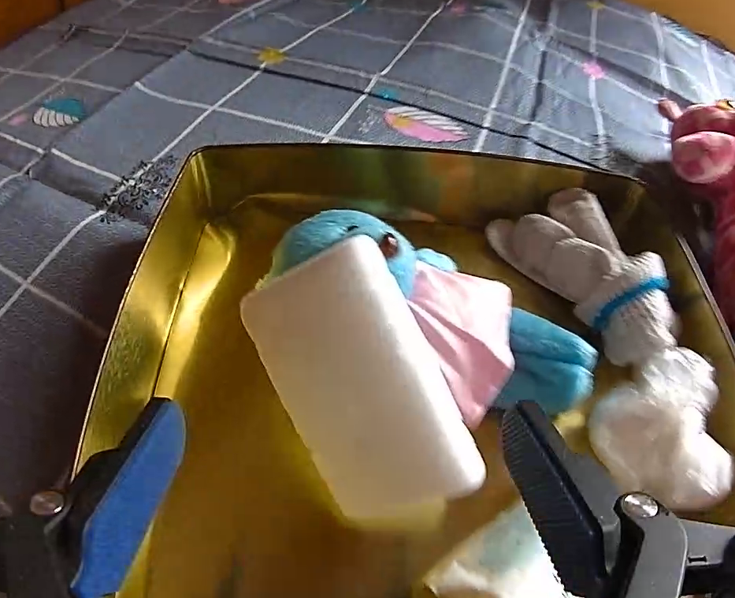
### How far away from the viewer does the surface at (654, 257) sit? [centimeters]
22.0

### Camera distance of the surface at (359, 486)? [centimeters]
17.1

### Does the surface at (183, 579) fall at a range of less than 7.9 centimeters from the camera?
no

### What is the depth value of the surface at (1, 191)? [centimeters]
27.9

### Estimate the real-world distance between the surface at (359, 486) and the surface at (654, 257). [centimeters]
18.3

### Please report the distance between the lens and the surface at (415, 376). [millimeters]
157

